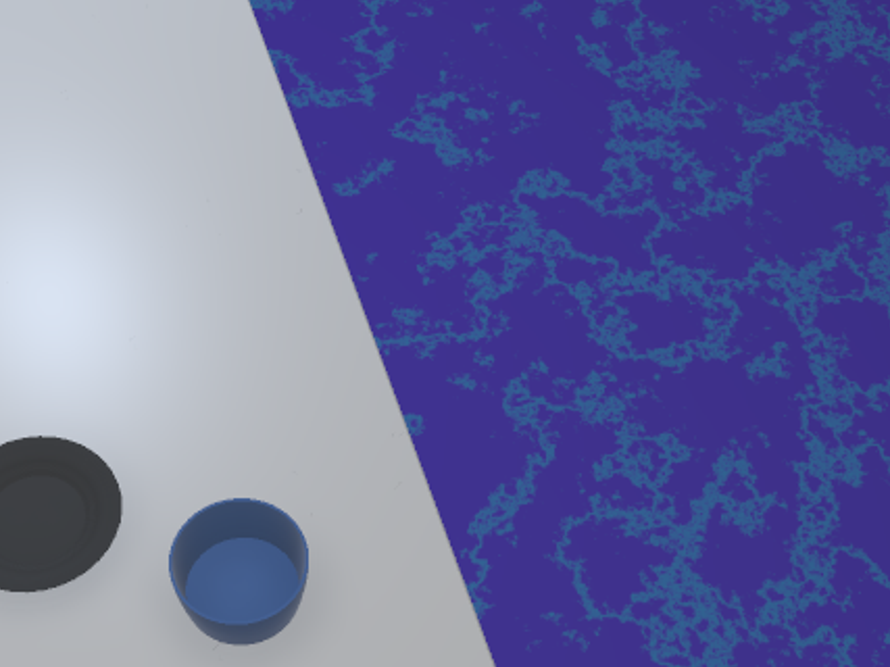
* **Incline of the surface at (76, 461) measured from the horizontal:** 19 deg
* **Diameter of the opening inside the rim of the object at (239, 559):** 10 cm
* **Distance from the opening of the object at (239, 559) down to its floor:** 5 cm
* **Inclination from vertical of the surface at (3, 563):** 67 deg
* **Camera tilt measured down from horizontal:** 55 deg
